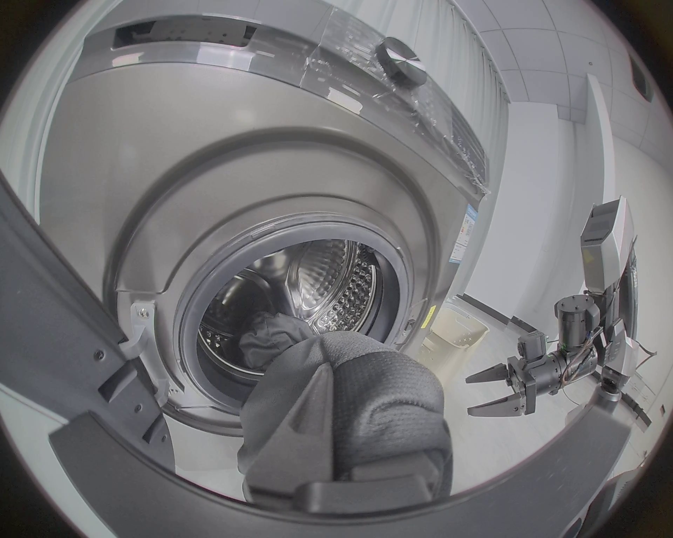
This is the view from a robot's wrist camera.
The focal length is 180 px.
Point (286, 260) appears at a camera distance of 457 mm.
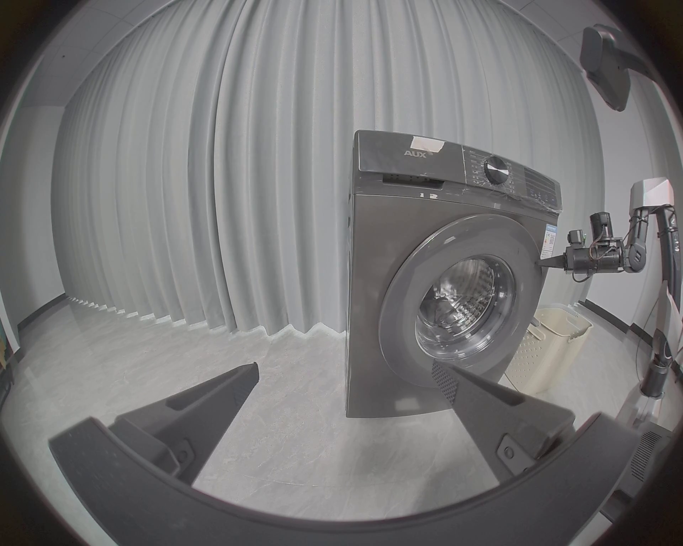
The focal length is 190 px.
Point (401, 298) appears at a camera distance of 364 mm.
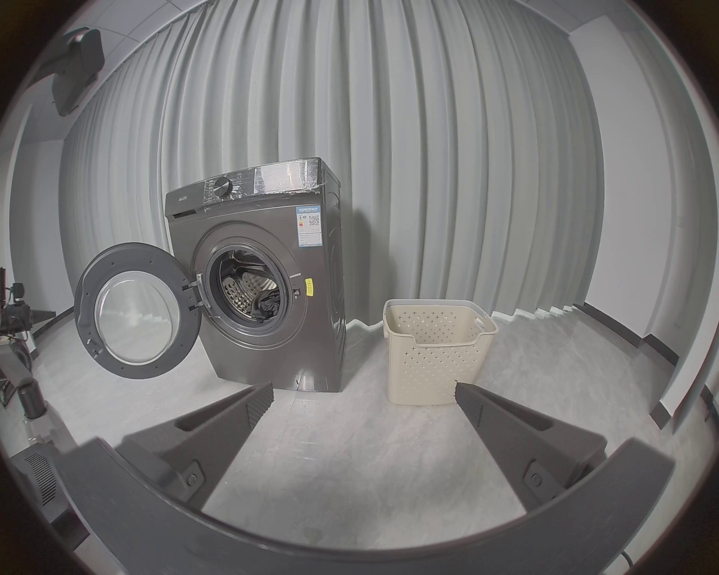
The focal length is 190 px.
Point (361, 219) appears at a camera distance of 1022 mm.
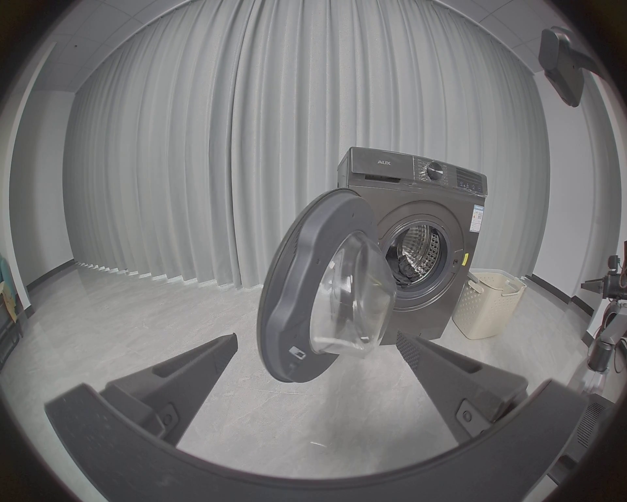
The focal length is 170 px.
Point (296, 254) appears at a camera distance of 235 mm.
